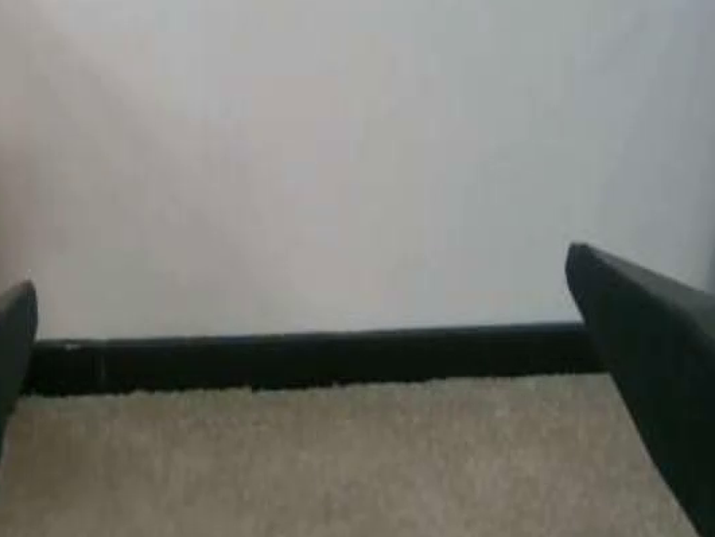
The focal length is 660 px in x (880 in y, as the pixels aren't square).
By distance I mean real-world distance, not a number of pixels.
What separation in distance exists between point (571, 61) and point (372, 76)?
0.200 m

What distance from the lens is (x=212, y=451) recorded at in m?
0.672

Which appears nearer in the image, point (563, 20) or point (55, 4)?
point (55, 4)

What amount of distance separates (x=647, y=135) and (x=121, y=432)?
59.7 centimetres

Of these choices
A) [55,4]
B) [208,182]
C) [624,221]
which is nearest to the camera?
[55,4]

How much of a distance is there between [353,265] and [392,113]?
0.131 meters

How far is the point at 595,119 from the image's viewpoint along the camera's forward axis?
28.10 inches

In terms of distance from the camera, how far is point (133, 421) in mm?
687

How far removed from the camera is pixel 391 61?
650mm

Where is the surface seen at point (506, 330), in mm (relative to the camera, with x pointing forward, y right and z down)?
(783, 163, 51)

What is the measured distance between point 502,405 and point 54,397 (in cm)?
50.1

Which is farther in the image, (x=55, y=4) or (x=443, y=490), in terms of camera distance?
(x=443, y=490)

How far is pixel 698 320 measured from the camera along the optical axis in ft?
0.327

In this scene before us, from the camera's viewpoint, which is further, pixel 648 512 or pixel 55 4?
pixel 648 512

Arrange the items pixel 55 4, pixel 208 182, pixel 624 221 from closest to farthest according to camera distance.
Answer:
pixel 55 4, pixel 208 182, pixel 624 221

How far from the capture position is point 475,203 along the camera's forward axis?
2.366ft

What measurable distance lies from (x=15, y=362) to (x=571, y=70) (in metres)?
0.662

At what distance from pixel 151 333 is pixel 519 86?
0.431m

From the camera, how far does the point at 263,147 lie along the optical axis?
25.71 inches

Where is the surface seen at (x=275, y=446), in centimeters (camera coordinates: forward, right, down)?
(68.9, -8.9, 13.9)

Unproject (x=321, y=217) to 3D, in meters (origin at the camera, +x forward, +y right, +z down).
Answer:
(0.693, -0.041, -0.041)

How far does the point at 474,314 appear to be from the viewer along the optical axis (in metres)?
0.771

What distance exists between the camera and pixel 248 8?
1.981 ft
